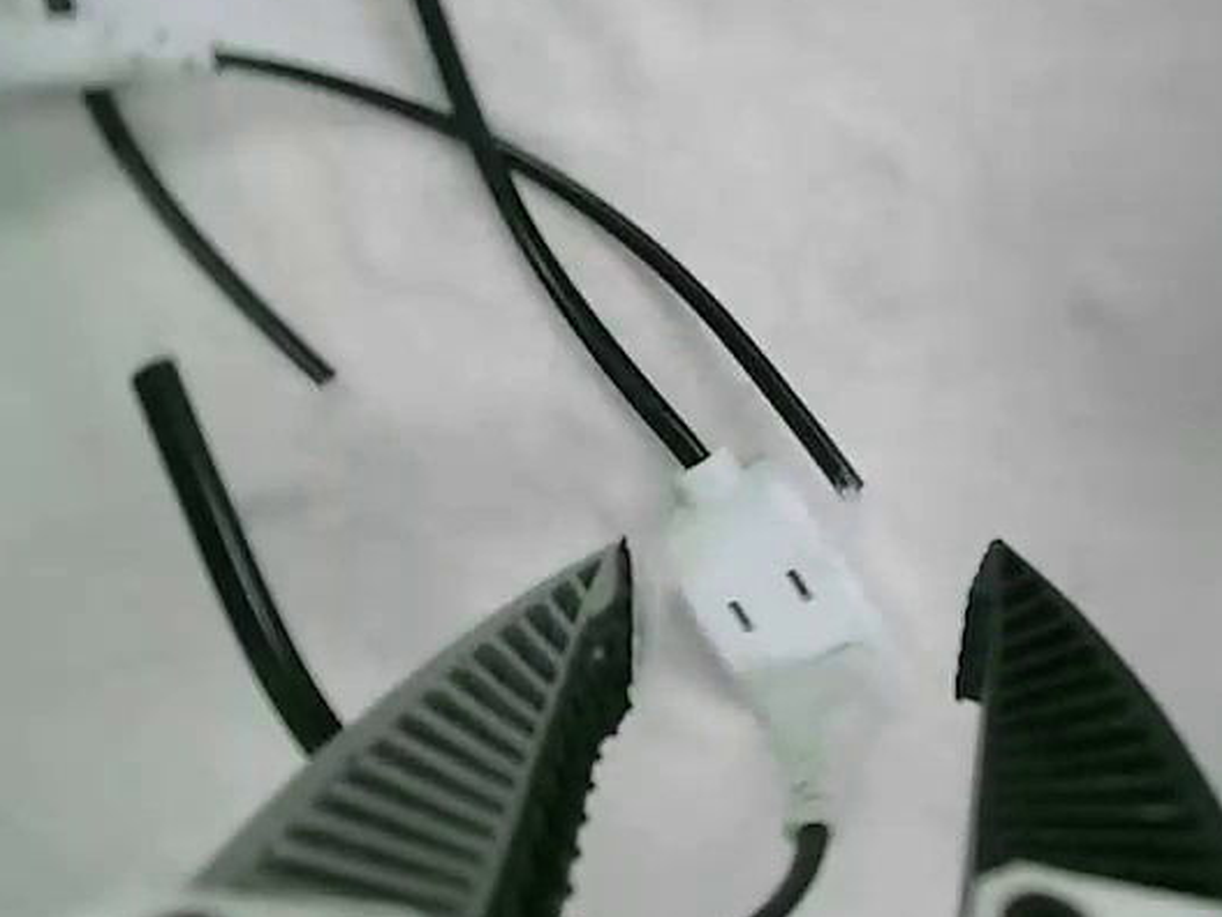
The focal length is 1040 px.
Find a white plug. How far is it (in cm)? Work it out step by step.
Position in the image: (776, 598)
Edges: (723, 661), (863, 595)
Span in the image = √((863 - 723)² + (661 - 595)²) = 155 px
Real span ≈ 2.8 cm
Depth = focal length · real span / span in the image = 1040 · 2.8 / 155 = 18.8 cm
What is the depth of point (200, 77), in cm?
18.7
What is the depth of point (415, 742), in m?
0.094
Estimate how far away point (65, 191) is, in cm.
19.4
